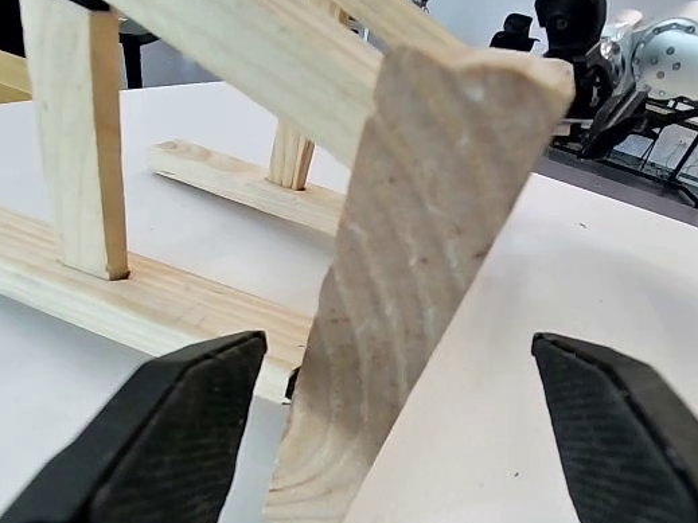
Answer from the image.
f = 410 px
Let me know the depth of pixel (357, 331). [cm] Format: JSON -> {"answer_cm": 8.9}
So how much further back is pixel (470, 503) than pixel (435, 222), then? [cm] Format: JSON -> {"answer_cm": 7.4}
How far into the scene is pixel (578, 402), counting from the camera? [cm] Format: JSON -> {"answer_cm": 7.1}
